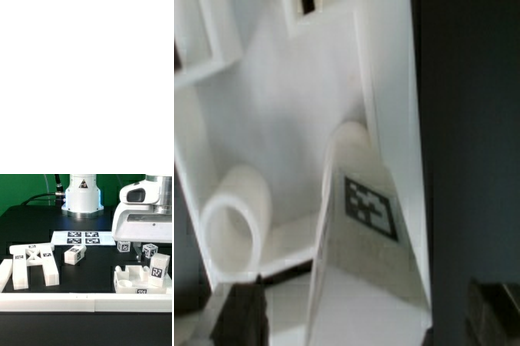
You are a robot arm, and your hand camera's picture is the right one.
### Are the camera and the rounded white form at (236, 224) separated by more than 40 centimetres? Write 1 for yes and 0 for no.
0

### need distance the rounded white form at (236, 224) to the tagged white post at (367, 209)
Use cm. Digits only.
10.7

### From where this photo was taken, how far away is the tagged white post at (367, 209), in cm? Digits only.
9.2

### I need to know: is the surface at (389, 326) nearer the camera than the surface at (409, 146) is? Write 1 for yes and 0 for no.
1

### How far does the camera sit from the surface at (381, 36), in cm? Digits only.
11.5

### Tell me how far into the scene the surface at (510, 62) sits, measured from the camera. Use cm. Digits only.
14.8

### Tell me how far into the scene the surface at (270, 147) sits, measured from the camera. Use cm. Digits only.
15.2

